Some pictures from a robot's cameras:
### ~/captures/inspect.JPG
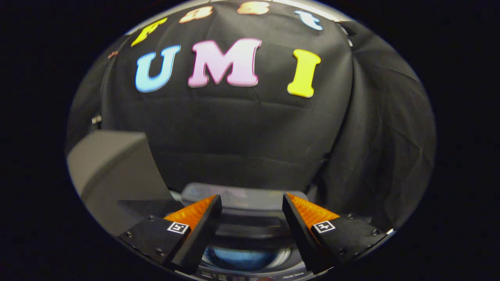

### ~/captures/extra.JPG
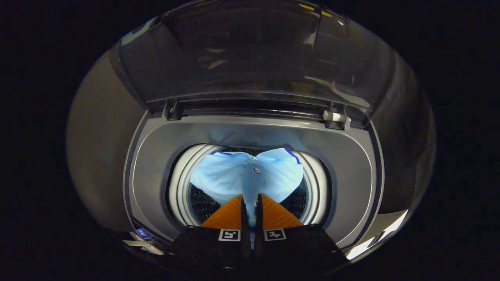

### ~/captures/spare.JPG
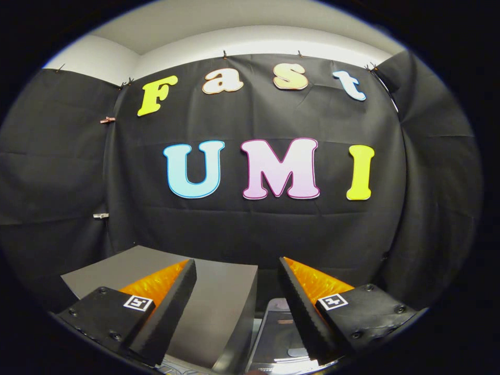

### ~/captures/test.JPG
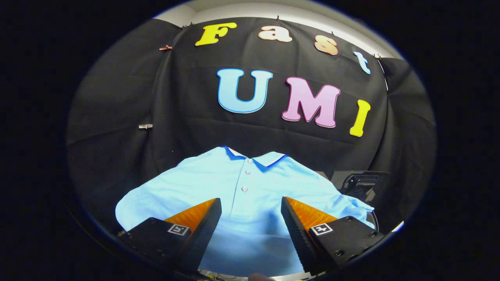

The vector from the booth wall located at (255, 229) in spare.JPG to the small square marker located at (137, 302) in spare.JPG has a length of 77.9 centimetres.
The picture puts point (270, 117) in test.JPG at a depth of 82.6 centimetres.
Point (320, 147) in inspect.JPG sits 65.3 centimetres from the camera.
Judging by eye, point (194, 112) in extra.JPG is 14.6 centimetres from the camera.
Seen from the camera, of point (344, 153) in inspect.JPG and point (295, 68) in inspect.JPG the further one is point (344, 153) in inspect.JPG.
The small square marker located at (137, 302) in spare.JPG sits 5.7 centimetres from the camera.
